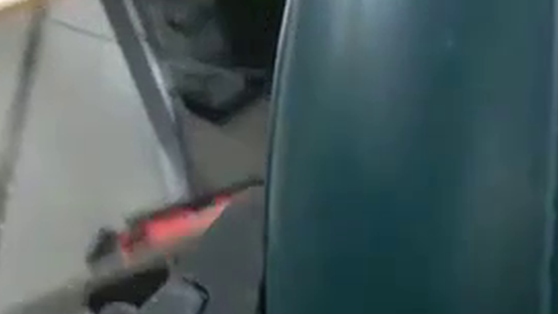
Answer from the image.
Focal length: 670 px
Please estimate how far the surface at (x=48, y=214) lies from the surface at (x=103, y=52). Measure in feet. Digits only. 3.8
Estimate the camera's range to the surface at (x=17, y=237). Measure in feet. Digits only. 6.8
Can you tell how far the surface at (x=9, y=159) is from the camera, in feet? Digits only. 8.2
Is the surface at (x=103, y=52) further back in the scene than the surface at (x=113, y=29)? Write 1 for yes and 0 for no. 1
